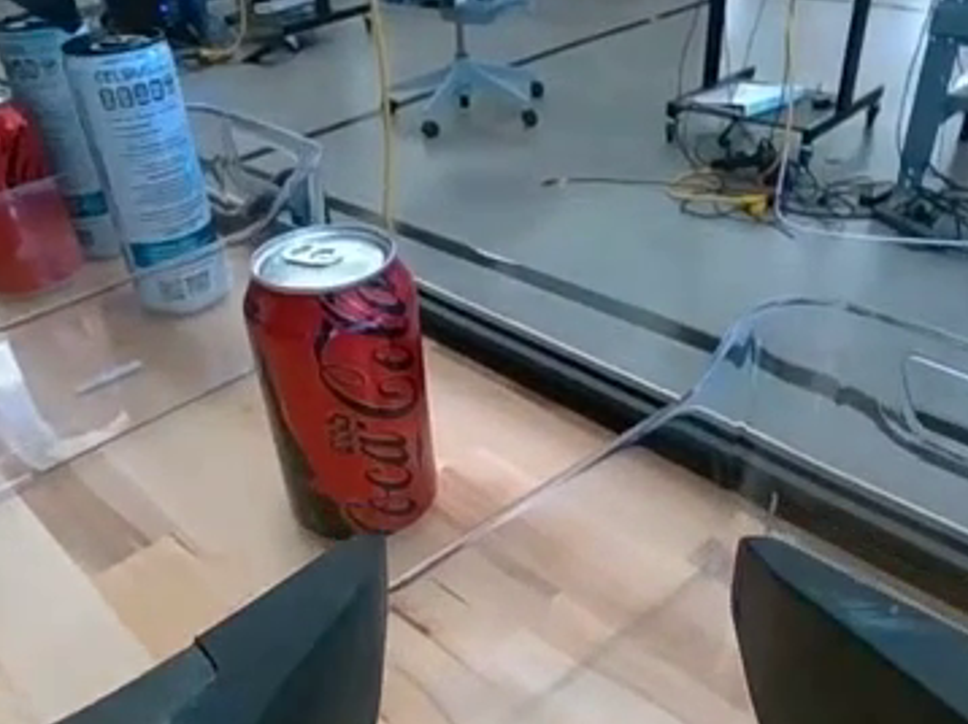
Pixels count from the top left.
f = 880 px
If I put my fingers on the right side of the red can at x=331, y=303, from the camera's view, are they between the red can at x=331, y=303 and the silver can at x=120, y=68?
no
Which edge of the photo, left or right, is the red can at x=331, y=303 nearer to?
left
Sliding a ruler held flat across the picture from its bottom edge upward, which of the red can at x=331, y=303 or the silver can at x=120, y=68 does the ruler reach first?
the red can
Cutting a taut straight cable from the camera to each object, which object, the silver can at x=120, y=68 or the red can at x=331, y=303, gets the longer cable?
the silver can
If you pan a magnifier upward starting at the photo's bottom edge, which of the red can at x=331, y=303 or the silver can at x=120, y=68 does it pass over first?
the red can
